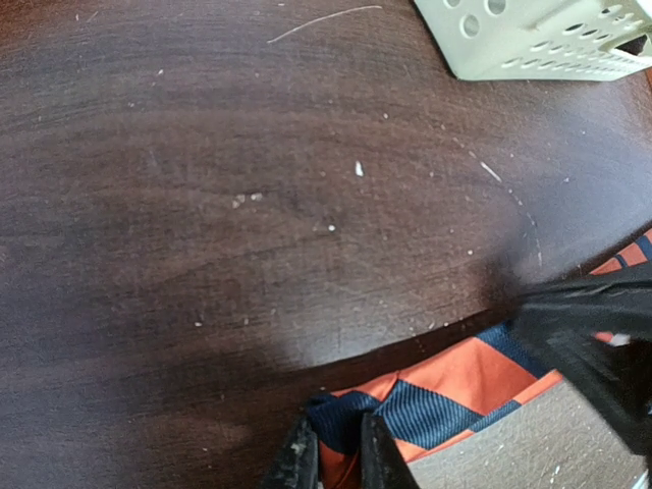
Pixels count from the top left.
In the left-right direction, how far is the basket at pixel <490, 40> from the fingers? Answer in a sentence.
Measured sideways from the fingers, the position of the basket at pixel <490, 40> is 53 millimetres to the right.
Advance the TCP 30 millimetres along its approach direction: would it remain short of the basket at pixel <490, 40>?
yes
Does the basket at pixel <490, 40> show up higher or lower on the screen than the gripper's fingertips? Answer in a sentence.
In the picture, the basket at pixel <490, 40> appears higher than the gripper's fingertips.
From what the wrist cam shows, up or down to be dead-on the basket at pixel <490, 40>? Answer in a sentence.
As shown by the wrist cam, the gripper reaches the basket at pixel <490, 40> in aim by moving up.
